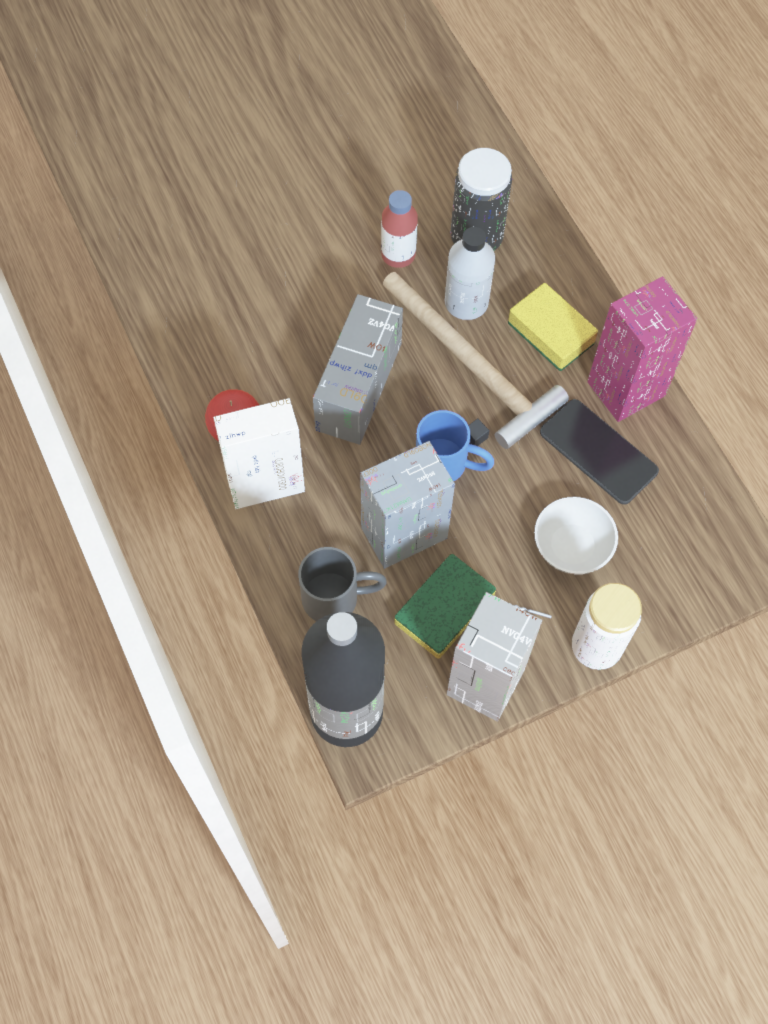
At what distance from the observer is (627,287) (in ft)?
9.395

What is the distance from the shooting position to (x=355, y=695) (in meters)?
1.395

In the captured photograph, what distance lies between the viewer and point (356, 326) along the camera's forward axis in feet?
5.652

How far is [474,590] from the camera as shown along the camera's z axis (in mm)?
1644

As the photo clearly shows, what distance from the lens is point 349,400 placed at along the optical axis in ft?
5.505

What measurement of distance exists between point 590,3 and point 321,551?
211.6 centimetres

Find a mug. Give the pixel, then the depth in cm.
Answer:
[451, 441], 175.3 cm

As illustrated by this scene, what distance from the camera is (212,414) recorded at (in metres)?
1.703

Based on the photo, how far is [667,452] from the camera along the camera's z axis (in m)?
1.754

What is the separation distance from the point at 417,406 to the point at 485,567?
0.247m

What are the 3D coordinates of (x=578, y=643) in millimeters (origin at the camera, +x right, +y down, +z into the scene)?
(234, 158, 1597)

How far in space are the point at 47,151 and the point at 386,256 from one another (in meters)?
0.534

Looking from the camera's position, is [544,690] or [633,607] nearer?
[633,607]

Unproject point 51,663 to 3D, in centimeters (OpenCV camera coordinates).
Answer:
(-62.8, 28.6, 250.5)

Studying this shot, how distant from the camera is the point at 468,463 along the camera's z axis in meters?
1.719

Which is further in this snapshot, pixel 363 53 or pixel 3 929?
pixel 3 929

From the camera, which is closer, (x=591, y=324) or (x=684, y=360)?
(x=591, y=324)

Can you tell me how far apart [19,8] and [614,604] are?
1.332m
